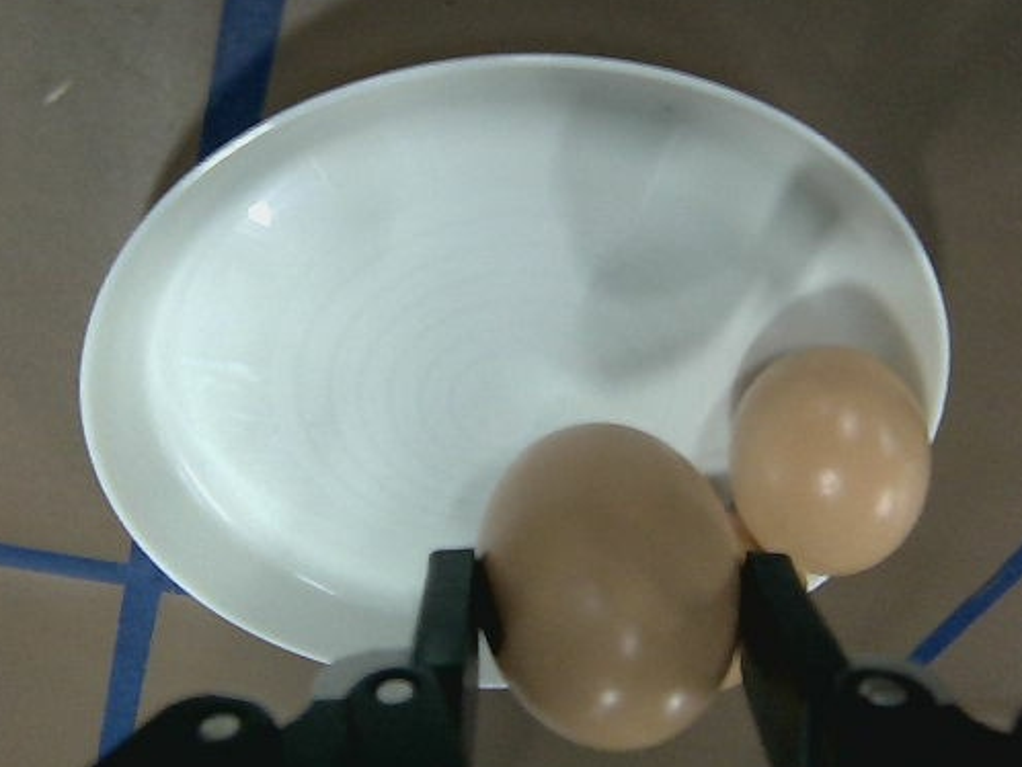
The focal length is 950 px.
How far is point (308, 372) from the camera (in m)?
0.212
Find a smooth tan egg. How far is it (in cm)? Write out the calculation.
Pixel: (832, 443)
Edges: (822, 573), (837, 350)
Apparent size = √((837 − 822)² + (573 − 350)²) = 224 px
True size ≈ 4.9 cm
Depth = focal length × true size / apparent size = 950 × 4.9 / 224 = 20.8 cm
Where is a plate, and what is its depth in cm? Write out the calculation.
Pixel: (458, 259)
Edges: (100, 475), (862, 170)
Apparent size = √((862 − 100)² + (475 − 170)²) = 821 px
True size ≈ 17.2 cm
Depth = focal length × true size / apparent size = 950 × 17.2 / 821 = 19.9 cm
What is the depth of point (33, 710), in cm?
29.7
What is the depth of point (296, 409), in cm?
21.9
